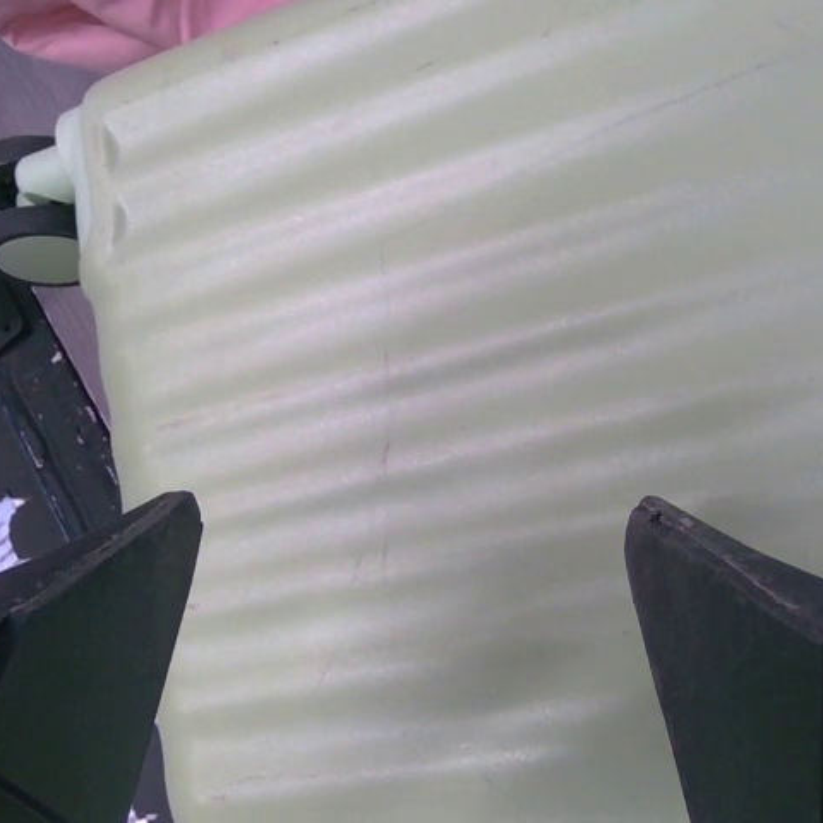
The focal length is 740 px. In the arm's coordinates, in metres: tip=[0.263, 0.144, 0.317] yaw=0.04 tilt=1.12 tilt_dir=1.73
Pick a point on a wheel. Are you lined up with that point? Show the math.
Wheel: at (9, 150)
Where the gripper would land, going straight down: (471, 538)
Gap right in the picture ~ -0.196 m
Gap up in the picture ~ 0.167 m
Picture right, in the arm's axes = (cos(yaw), sin(yaw)) = (cos(0.04), sin(0.04)) = (0.999, 0.040)
Picture up, in the arm's axes = (-sin(yaw), cos(yaw)) = (-0.040, 0.999)
Move = gap right * picture right + gap up * picture up = -0.196 * (0.999, 0.040) + 0.167 * (-0.040, 0.999) = (-0.202, 0.159) m
New position = tip + move = (0.263, 0.144) + (-0.202, 0.159) = (0.061, 0.303) m
Distance to move = sqrt((-0.202)**2 + 0.159**2) = 0.257 m
Lined up (within 0.02 m)? 0.257 >= 0.02, so no
